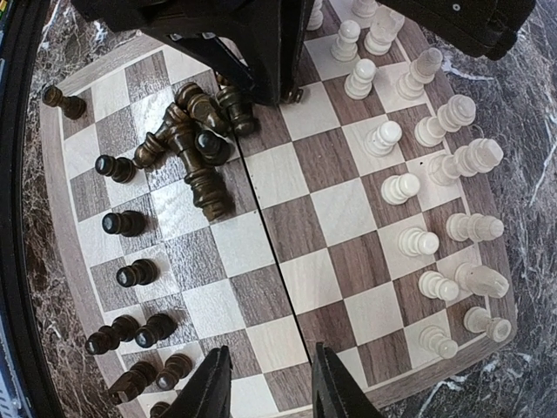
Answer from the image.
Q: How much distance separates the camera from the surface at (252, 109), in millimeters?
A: I'd say 164 mm.
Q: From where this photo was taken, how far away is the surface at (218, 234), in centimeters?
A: Somewhere near 16.3 cm.
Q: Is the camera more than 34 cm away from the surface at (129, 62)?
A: Nope
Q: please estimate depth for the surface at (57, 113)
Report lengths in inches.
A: It's 6.9 in away.
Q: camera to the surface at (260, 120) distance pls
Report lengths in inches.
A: Maybe 6.5 in.
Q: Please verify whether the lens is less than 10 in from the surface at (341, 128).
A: Yep
